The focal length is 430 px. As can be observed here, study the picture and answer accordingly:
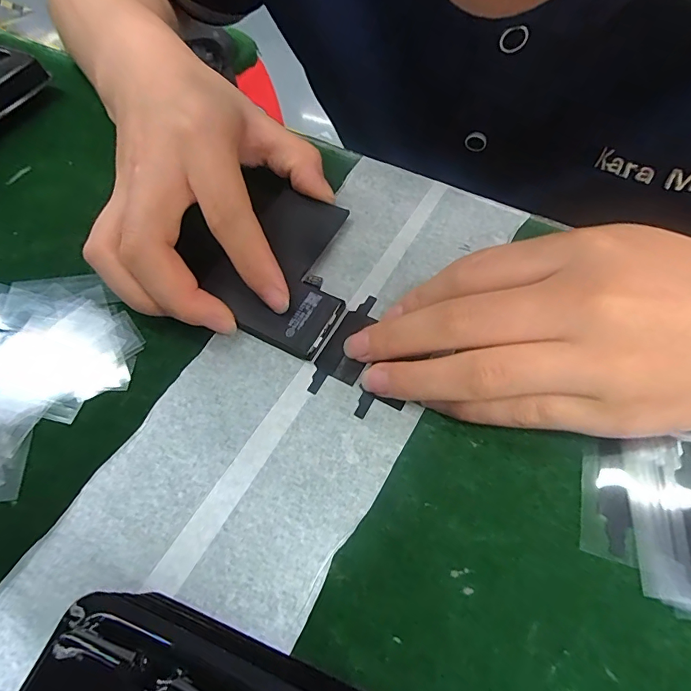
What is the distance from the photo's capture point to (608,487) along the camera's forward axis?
146mm

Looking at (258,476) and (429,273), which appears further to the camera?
(429,273)

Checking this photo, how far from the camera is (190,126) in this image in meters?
0.17

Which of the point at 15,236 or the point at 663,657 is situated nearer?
the point at 663,657

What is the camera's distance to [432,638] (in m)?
0.13

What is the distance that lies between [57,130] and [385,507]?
0.29m

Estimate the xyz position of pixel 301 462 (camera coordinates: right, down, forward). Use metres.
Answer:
(-0.016, 0.042, 0.154)

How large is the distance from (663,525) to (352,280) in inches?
5.69

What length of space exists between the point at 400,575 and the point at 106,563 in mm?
96

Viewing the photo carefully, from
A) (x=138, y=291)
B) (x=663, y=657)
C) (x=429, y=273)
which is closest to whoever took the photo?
(x=663, y=657)

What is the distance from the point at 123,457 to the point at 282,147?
5.94 inches

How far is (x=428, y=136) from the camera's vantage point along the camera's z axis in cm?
24.1

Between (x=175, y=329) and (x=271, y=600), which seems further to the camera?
(x=175, y=329)

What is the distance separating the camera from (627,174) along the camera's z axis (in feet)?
0.62

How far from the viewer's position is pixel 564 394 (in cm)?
13.6

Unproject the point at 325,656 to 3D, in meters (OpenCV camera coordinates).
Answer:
(-0.006, 0.091, 0.125)

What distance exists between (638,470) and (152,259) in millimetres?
189

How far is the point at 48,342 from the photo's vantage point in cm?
18.0

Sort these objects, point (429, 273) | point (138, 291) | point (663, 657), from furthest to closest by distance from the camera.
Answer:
point (429, 273) > point (138, 291) > point (663, 657)

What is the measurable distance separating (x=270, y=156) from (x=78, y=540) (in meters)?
0.18

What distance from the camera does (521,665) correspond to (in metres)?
0.12

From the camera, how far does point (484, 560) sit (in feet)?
0.45

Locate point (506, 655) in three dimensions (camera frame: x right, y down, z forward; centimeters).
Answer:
(4.7, 9.0, 12.4)
